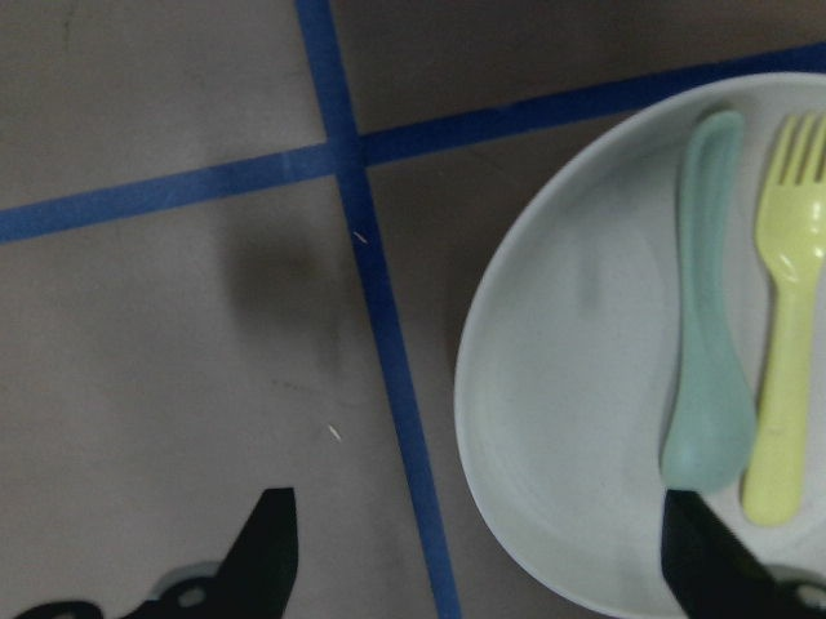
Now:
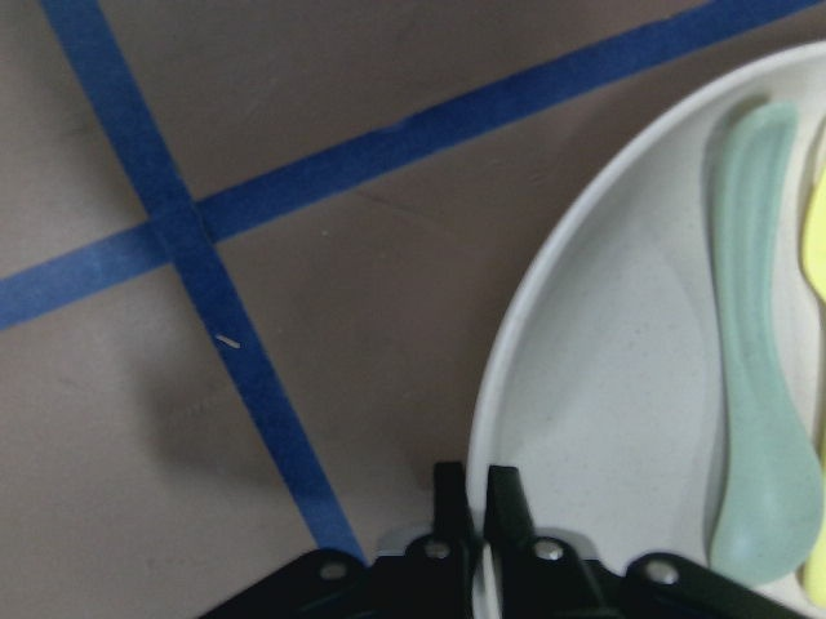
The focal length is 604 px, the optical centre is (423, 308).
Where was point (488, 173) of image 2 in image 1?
[563, 152]
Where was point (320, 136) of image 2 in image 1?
[453, 105]
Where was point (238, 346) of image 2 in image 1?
[366, 242]
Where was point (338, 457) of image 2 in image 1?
[415, 336]
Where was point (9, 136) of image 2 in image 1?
[253, 70]
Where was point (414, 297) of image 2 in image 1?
[493, 231]
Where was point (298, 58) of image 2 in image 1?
[450, 49]
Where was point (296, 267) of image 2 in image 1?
[415, 194]
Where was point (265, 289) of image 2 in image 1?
[391, 205]
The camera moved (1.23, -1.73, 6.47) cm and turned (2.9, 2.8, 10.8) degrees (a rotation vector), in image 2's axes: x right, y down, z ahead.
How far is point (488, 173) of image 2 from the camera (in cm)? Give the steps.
Same point in image 1: (563, 152)
Lens distortion: small
Corrected for the turn = (563, 152) rotated by (-2.9, -2.8, -10.8) degrees = (503, 165)
Disparity in x = 503 − 488 = 15 px
Pixels from centre = 503 − 423 = 80 px
Depth = (focal length × move right − pixels from centre × move ahead) ÷ disparity = (604 × 1.23 − 80 × 6.47) ÷ 15 = (742.92 − 517.6) ÷ 15 = 225.32 ÷ 15 = 15.0 cm
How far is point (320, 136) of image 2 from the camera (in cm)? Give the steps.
Same point in image 1: (453, 105)
Lens distortion: small
Corrected for the turn = (453, 105) rotated by (-2.9, -2.8, -10.8) degrees = (388, 139)
Disparity in x = 388 − 320 = 68 px
Pixels from centre = 388 − 423 = -35 px
Depth = (focal length × move right − pixels from centre × move ahead) ÷ disparity = (604 × 1.23 − (-35) × 6.47) ÷ 68 = (742.92 − (-226.45)) ÷ 68 = 969.37 ÷ 68 = 14.3 cm
